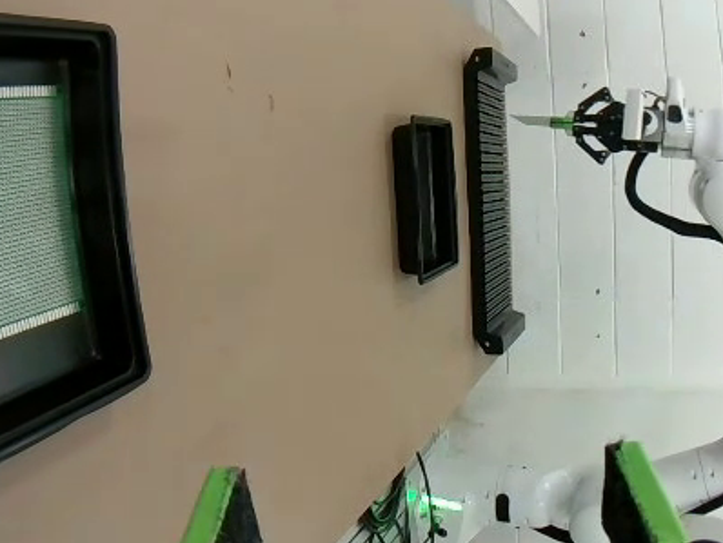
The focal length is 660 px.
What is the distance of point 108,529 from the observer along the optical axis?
13.48 inches

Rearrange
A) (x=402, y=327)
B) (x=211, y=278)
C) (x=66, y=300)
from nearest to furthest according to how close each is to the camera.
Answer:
(x=66, y=300) < (x=211, y=278) < (x=402, y=327)

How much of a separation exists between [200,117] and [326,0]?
0.22m

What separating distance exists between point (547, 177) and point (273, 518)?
1.82 meters

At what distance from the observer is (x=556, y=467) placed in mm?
2179

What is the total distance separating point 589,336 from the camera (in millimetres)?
2105

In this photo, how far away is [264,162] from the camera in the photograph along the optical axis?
49.8 centimetres

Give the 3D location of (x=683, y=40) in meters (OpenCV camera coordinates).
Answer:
(1.023, -0.752, 1.852)

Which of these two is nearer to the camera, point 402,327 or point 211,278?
point 211,278

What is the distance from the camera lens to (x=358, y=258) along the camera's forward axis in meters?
0.65

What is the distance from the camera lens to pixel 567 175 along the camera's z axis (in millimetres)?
2077

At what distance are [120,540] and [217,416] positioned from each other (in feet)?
0.39

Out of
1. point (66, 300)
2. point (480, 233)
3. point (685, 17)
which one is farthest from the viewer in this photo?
point (685, 17)

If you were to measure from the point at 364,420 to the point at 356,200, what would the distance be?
0.22 meters

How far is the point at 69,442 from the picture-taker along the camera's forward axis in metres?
0.32

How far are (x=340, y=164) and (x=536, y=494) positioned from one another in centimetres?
76.9

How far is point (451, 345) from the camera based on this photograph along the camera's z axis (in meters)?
0.91

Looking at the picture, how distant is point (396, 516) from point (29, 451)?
0.88m

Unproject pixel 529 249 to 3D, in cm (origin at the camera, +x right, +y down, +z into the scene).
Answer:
(56.3, -7.4, 216.4)

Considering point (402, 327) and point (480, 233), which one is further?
point (480, 233)

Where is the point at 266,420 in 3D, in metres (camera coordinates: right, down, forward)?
(-0.075, 0.115, 0.499)

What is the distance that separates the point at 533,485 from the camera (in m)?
1.11

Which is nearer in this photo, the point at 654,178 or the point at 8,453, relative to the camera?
the point at 8,453
